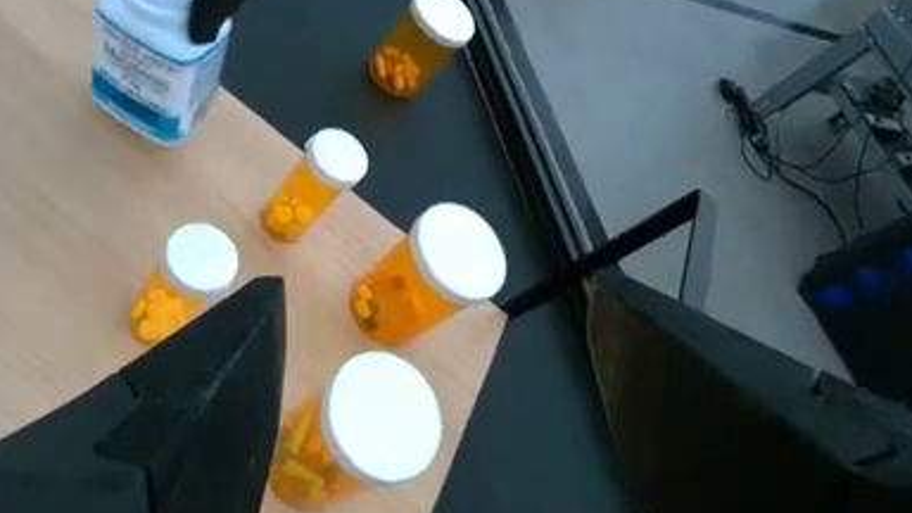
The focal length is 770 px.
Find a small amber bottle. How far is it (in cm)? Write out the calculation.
Position in the image: (362, 438)
Edges: (335, 376), (367, 487)
Span in pixels = √((367 − 335)² + (487 − 376)²) = 116 px
Physical span ≈ 3.7 cm
Depth = focal length × physical span / span in pixels = 770 × 3.7 / 116 = 24.6 cm
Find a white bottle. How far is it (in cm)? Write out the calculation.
Position in the image: (155, 81)
Edges: (96, 21), (224, 50)
Span in pixels = √((224 − 96)² + (50 − 21)²) = 131 px
Physical span ≈ 5.0 cm
Depth = focal length × physical span / span in pixels = 770 × 5.0 / 131 = 29.4 cm
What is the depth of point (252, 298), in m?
0.097
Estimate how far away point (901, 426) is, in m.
0.063
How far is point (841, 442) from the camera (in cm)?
6.1
